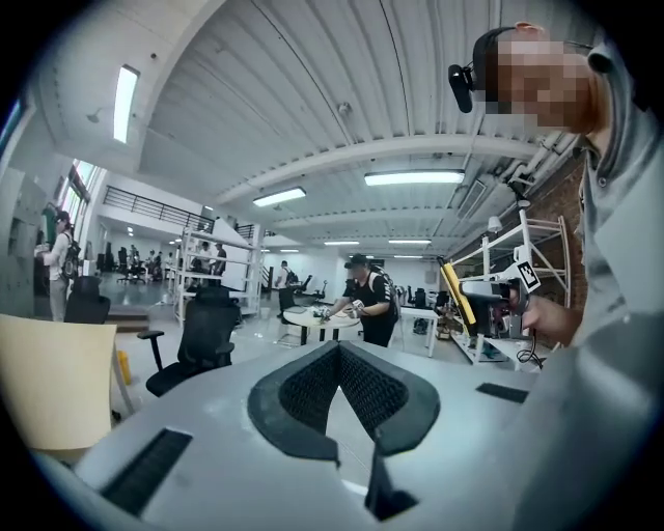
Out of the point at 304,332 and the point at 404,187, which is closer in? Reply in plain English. That would be the point at 304,332.
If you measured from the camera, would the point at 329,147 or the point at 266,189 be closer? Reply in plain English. the point at 329,147
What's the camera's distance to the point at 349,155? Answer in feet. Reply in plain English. 5.7 feet.
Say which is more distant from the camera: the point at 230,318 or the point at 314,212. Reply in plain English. It would be the point at 314,212.
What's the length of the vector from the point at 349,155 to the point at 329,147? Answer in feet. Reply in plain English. Roughly 1.1 feet.
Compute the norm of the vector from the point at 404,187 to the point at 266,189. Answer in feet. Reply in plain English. They're about 8.7 feet apart.
